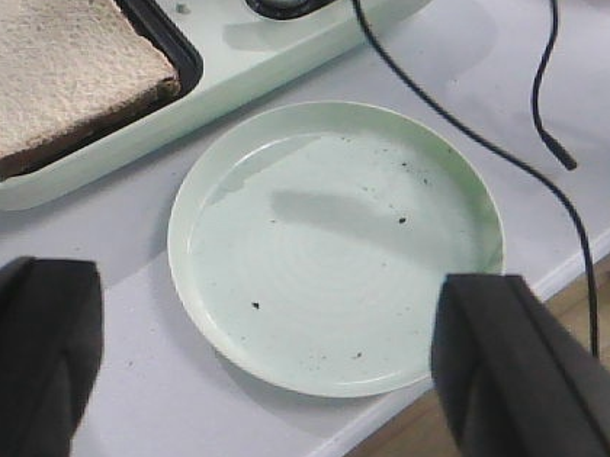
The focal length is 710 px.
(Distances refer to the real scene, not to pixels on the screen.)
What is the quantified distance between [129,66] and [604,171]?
0.293 meters

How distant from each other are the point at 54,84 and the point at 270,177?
0.137 metres

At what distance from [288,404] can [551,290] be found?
6.26 inches

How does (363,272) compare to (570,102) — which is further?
(570,102)

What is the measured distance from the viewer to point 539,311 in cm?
10.2

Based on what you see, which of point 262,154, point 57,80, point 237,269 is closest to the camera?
point 57,80

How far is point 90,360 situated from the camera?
0.110 meters

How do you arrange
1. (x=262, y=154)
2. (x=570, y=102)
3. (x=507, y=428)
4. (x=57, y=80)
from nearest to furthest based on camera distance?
(x=507, y=428), (x=57, y=80), (x=262, y=154), (x=570, y=102)

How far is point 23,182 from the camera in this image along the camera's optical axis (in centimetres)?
36.2

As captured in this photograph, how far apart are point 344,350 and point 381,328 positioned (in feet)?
0.076

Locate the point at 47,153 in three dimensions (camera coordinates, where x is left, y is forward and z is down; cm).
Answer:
(13.3, 36.1, -3.9)

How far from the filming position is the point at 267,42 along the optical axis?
417 millimetres

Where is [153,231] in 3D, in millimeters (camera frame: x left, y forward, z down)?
(89, 418, 2)

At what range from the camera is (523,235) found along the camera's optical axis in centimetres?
42.4

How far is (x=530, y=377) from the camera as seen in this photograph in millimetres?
89

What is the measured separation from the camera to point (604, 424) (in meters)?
0.081

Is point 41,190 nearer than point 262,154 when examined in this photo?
Yes

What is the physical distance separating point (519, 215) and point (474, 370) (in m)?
0.350

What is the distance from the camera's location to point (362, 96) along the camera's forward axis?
47.4 cm

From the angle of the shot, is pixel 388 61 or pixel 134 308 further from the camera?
pixel 388 61

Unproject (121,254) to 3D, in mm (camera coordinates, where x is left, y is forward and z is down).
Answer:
(106, 410, 15)

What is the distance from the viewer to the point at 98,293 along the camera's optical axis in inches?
4.34

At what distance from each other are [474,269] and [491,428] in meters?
0.323
